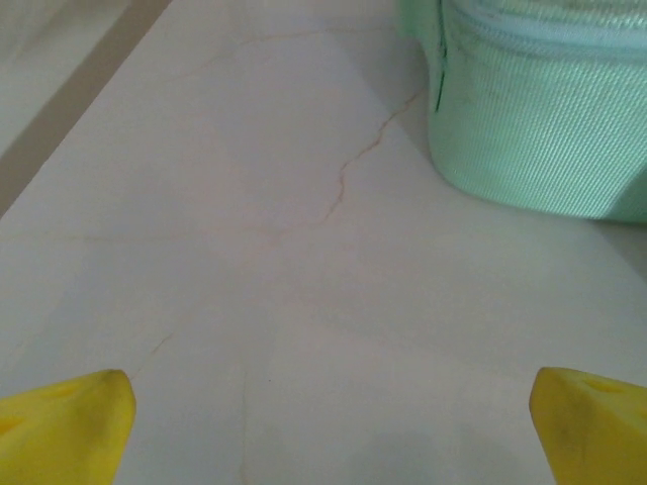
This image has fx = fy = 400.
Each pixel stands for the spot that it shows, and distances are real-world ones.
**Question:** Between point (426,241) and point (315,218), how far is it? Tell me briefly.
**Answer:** Somewhere around 0.052 metres.

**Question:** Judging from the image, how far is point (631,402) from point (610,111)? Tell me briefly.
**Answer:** Just about 0.088 metres.

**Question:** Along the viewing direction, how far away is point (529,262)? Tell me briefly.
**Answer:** About 0.165 metres.

